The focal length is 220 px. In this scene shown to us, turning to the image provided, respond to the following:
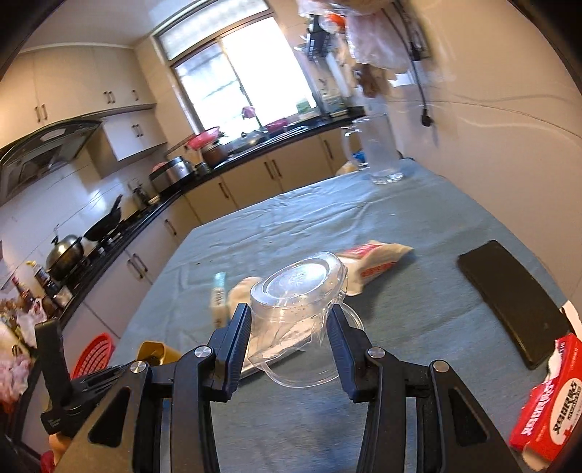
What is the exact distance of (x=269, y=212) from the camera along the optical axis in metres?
0.55

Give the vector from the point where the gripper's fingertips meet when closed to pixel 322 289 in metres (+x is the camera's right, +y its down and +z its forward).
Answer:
(0.022, -0.012, 0.012)

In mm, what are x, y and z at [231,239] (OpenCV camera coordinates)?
(-129, -26, 509)

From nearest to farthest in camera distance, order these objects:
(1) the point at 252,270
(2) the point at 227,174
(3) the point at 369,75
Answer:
1. (1) the point at 252,270
2. (3) the point at 369,75
3. (2) the point at 227,174

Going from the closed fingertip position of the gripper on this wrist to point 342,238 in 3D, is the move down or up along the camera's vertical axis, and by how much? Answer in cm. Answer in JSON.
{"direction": "up", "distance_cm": 5.6}

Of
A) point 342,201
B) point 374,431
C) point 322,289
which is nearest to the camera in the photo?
point 374,431

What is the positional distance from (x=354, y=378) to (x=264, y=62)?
88.93 inches

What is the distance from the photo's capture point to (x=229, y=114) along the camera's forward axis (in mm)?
1780

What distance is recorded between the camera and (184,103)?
165.9cm

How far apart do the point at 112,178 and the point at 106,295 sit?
4.080 feet

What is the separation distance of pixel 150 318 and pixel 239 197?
4.385ft

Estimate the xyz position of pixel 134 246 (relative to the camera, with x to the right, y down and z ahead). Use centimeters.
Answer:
(-85.4, -2.7, 103.7)

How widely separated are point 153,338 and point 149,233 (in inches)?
42.73

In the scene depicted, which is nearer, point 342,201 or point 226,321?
point 226,321

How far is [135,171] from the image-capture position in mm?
1697

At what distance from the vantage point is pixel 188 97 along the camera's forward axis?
66.09 inches

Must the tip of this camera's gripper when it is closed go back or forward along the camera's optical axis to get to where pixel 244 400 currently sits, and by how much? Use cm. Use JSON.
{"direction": "forward", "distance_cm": 5.5}

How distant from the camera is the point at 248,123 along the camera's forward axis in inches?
71.28

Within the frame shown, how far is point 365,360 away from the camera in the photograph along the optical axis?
0.247 ft

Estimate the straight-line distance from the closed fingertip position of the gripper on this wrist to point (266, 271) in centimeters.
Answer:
22.8

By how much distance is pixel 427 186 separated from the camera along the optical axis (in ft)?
1.23

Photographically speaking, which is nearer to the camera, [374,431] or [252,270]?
[374,431]

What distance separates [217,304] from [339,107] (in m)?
1.83

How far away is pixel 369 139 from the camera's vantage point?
1.374ft

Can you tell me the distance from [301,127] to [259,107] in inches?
21.32

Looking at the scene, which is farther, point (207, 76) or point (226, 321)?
point (207, 76)

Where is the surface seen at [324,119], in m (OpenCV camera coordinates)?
(0.312, -1.085, 1.589)
